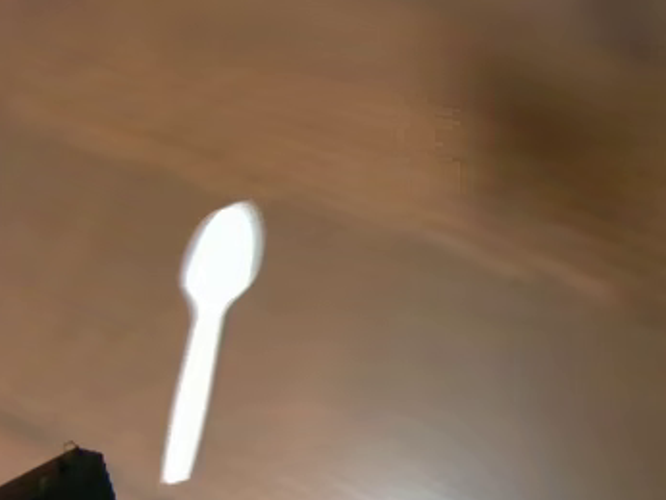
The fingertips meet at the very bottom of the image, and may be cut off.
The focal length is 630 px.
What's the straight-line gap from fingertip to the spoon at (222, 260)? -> Estimated at 31.4 centimeters.
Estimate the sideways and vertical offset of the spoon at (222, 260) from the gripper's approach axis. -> Move the gripper 10.8 centimeters left and 9.7 centimeters down.
